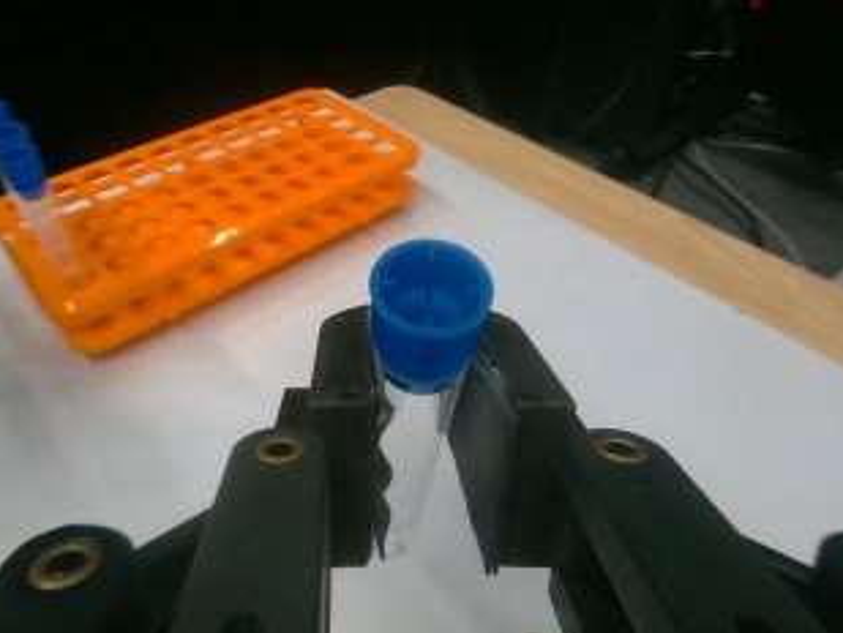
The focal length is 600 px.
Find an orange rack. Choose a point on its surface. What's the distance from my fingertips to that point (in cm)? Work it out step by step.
Where the fingertips would meet: at (403, 361), depth: about 11.2 cm
Orange rack: at (203, 208), depth: about 33.7 cm
Ahead = object depth - fingertip depth = 33.7 - 11.2 = 22.5 cm
Right of the fingertips: about -9.6 cm
Down from the fingertips: about -7.3 cm
Straight-line distance = sqrt(ahead^2 + right^2 + down^2) = sqrt(22.5^2 + (-9.6)^2 + (-7.3)^2) = 25.5 cm
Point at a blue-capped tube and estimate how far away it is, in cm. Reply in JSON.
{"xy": [432, 285], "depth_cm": 7.3}
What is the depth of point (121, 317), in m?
0.311
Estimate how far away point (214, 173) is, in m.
0.362
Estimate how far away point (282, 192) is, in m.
0.347
